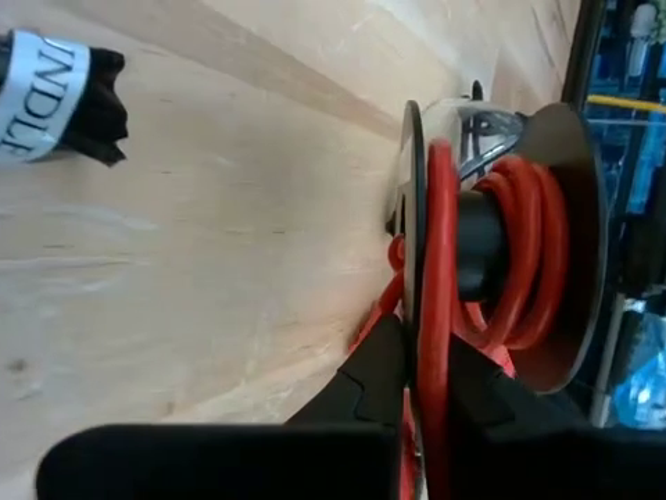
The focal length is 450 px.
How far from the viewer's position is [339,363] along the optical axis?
0.182 meters

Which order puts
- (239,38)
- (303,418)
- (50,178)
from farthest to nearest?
(239,38)
(50,178)
(303,418)

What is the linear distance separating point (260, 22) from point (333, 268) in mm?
84

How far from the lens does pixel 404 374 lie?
73 mm

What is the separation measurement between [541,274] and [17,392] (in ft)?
0.356

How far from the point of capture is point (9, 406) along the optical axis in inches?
3.28

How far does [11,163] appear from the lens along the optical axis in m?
0.075

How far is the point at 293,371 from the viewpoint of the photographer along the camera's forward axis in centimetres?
15.7

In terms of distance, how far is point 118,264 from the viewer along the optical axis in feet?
0.312

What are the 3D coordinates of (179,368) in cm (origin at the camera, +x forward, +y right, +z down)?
(11.5, -3.9, 3.0)

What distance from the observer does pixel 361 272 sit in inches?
7.12

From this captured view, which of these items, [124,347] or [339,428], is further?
[124,347]

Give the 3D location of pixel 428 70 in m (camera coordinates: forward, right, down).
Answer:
(0.189, 0.041, -0.076)

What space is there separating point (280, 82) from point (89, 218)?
6.1cm

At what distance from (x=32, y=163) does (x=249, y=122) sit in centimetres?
5.1

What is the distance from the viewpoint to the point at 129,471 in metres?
0.036

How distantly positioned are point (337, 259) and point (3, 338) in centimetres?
10.3

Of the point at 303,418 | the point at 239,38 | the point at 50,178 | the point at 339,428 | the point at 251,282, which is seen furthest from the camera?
the point at 251,282

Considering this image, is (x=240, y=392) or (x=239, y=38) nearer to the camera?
(x=239, y=38)

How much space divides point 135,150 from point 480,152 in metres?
0.189

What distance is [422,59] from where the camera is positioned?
182mm

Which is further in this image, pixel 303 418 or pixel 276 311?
pixel 276 311

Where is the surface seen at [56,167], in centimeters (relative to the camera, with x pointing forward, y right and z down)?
(8.1, -4.9, -1.5)
